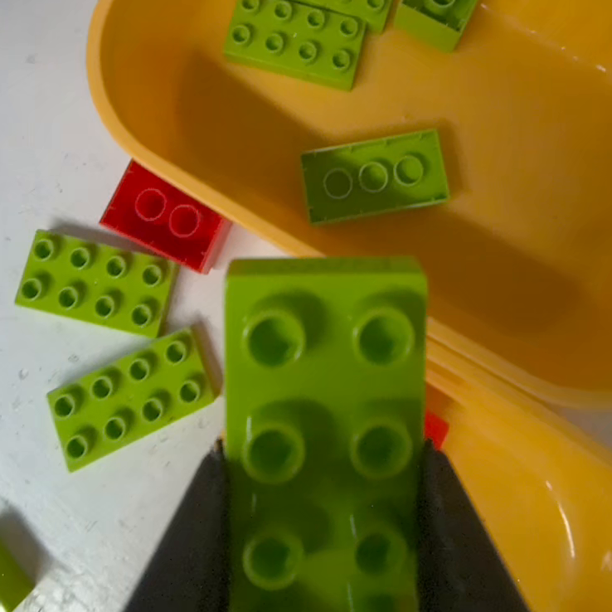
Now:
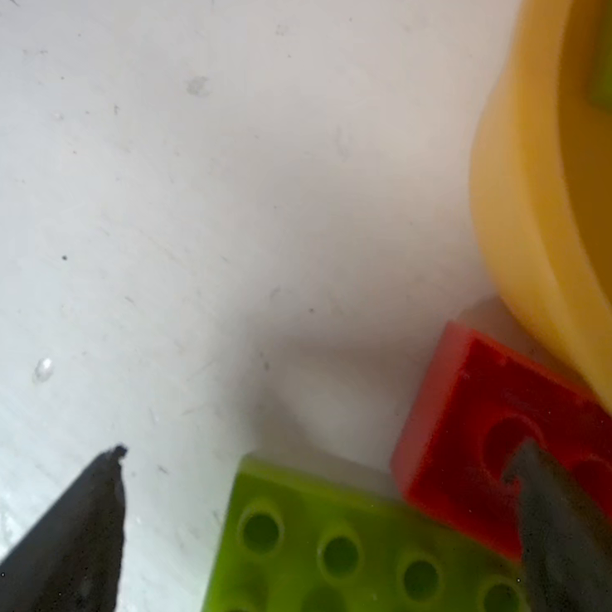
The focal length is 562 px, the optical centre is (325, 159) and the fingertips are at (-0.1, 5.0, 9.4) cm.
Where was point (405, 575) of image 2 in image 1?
[107, 265]
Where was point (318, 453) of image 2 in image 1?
[81, 227]
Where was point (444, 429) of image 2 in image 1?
[121, 198]
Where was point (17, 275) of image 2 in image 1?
out of view
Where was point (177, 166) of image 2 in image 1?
[20, 98]
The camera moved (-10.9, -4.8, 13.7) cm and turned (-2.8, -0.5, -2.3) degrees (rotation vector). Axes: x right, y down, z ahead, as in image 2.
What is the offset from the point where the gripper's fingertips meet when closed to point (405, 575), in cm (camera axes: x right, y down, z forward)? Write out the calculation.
Same point in image 1: (107, 265)
Lens distortion: small
Corrected for the turn = (107, 265) rotated by (2.8, 0.5, 2.3) degrees = (111, 228)
Disparity in y = 228 - 575 = -347 px
Pixels from centre = 228 - 159 = 69 px
Depth = (focal length * move down - pixels from centre * move ahead) / disparity = (562 * (-4.8) - 69 * 13.7) / (-347) = (-2697.6 - 945.3) / (-347) = -3642.9 / (-347) = 10.5 cm
Right of the camera ≈ 1.5 cm
Down from the camera ≈ 7.3 cm
From the fingertips = (right, down, depth) - fingertips = (1.5, 7.3, 10.5) - (-0.1, 5.0, 9.4) = (1.6, 2.3, 1.1) cm
Would the fingertips close on that exact spot? no
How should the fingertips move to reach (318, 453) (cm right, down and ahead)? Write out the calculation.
Same point in image 1: (81, 227)
Lens distortion: small
Corrected for the turn = (81, 227) rotated by (2.8, 0.5, 2.3) degrees = (86, 189)
Disparity in y = 189 - 453 = -264 px
Pixels from centre = 189 - 159 = 30 px
Depth = (focal length * move down - pixels from centre * move ahead) / disparity = (562 * (-4.8) - 30 * 13.7) / (-264) = (-2697.6 - 411) / (-264) = -3108.6 / (-264) = 11.8 cm
Right of the camera ≈ -0.1 cm
Down from the camera ≈ 5.8 cm
From the fingertips = (right, down, depth) - fingertips = (-0.1, 5.8, 11.8) - (-0.1, 5.0, 9.4) = (0.0, 0.8, 2.4) cm
Would the fingertips close on that exact spot? no
